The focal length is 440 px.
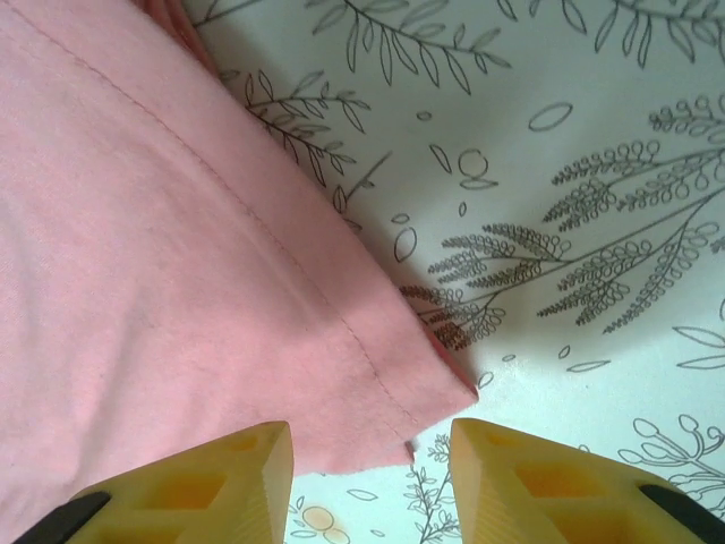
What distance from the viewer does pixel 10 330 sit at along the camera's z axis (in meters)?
0.144

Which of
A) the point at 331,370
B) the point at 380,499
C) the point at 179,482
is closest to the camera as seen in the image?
the point at 179,482

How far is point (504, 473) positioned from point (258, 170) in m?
0.079

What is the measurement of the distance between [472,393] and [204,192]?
0.264 ft

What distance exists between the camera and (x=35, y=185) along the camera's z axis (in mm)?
117

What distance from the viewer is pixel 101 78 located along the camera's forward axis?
0.329ft

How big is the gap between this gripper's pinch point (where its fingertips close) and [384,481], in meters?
0.052

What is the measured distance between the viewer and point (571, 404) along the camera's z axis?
4.19 inches

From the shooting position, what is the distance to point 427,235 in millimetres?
100

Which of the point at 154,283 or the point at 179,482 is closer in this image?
the point at 179,482

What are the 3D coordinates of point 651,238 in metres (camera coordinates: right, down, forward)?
(0.056, -0.007, 0.086)

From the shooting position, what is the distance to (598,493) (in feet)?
0.208

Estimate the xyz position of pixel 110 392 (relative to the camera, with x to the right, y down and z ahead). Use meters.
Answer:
(-0.084, 0.040, 0.144)

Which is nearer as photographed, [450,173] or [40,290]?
[450,173]

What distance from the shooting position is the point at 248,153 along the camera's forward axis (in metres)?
0.101

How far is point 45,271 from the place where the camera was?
13.0cm

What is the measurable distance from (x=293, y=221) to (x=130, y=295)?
57 mm

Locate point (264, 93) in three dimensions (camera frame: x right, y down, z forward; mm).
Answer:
(-22, -40, 98)

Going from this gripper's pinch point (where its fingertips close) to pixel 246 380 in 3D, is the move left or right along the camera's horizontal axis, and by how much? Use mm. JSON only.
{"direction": "left", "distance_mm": 36}

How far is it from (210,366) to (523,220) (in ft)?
0.312

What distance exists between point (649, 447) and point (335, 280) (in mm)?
85

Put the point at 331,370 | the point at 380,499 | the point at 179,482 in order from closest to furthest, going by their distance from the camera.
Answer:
the point at 179,482
the point at 331,370
the point at 380,499

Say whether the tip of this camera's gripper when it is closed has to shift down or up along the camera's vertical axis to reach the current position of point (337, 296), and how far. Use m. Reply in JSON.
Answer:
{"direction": "up", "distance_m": 0.029}

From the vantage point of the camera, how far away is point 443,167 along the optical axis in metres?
0.093

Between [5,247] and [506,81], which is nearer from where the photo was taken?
[506,81]

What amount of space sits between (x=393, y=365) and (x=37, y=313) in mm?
113

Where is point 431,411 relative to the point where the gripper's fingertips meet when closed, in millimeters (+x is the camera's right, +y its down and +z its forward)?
(16, 1, 23)
